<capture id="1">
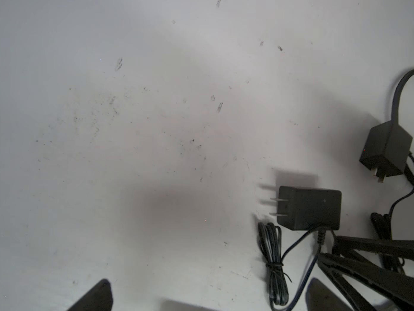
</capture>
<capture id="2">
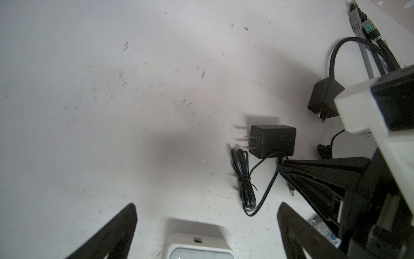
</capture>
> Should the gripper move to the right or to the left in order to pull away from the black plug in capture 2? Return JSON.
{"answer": "left"}
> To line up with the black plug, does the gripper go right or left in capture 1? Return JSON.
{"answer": "right"}
